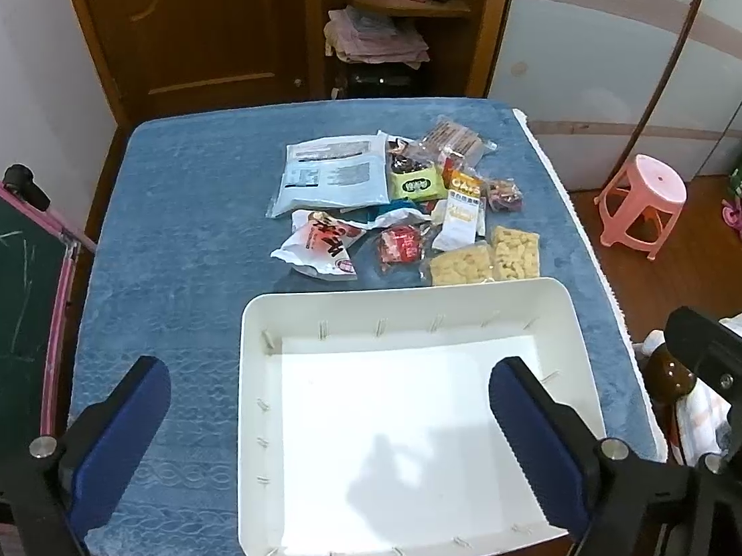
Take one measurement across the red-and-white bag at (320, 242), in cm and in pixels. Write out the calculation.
Physical span ≈ 6.9 cm
Endpoints: (311, 275), (328, 214)
Span in pixels = √((328 - 311)² + (275 - 214)²) = 63 px
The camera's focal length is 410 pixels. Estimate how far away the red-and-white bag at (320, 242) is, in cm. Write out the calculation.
Distance from the camera = focal length · physical span / span in pixels = 410 · 6.9 / 63 = 44.9 cm
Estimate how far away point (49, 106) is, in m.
1.03
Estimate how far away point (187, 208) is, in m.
0.53
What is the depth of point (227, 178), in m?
0.56
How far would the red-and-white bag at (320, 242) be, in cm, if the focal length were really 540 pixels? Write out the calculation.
Distance from the camera = focal length · physical span / span in pixels = 540 · 6.9 / 63 = 59.1 cm
